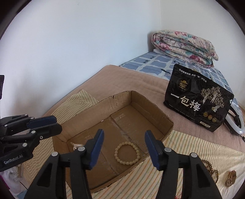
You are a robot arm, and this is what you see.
**Measure how much further back the point at [179, 102] is relative to the point at [87, 175]. I need it in inches. Format: JSON**
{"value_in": 4.0}

**Along the viewing direction, how far away is the striped cloth at [191, 146] in inches? Format: JSON**
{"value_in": 7.7}

**Need the closer of the cardboard box at [121, 101] and the point at [169, 68] to the camera. Format: JSON**
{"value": "cardboard box at [121, 101]"}

**Depth of the point at [155, 72] from the viewer in inches? Format: JSON**
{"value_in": 20.2}

**The point at [118, 165] — depth in inches? Format: JSON**
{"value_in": 7.3}

**From where this photo was taken, how far away is the point at [166, 120] in inches? Format: JSON**
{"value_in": 8.2}

